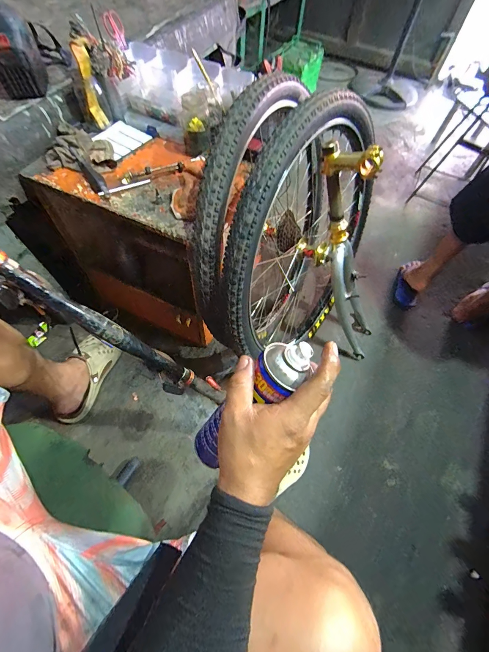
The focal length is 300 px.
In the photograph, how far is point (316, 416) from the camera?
0.302 meters

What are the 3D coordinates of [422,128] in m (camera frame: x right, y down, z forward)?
(1.006, -1.116, 1.701)

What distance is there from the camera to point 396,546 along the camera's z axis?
771 millimetres

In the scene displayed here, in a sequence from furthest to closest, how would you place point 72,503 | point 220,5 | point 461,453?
point 220,5
point 461,453
point 72,503

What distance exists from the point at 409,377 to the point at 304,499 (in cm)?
52.9

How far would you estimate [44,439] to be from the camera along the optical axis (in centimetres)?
53.2

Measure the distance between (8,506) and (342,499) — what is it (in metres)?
0.752

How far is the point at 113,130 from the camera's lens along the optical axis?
2.473ft

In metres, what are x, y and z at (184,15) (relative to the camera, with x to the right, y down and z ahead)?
(-0.191, -0.986, 0.953)

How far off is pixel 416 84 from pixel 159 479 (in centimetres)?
264.2

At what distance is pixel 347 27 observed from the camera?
2.028m

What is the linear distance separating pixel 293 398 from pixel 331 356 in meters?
0.055

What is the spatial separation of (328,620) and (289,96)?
831 millimetres

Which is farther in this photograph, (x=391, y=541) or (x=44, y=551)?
(x=391, y=541)

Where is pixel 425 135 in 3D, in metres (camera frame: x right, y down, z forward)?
(1.008, -1.059, 1.675)

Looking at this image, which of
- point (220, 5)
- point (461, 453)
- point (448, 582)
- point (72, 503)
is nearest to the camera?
point (72, 503)

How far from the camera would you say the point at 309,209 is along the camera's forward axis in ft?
3.097

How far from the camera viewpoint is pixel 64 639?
0.301 metres

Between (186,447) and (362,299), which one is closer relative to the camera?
(186,447)

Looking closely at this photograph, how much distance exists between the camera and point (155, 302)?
0.946m

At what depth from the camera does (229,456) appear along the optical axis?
0.286 metres

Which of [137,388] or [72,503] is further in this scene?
[137,388]

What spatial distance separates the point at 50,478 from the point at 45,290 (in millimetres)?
330
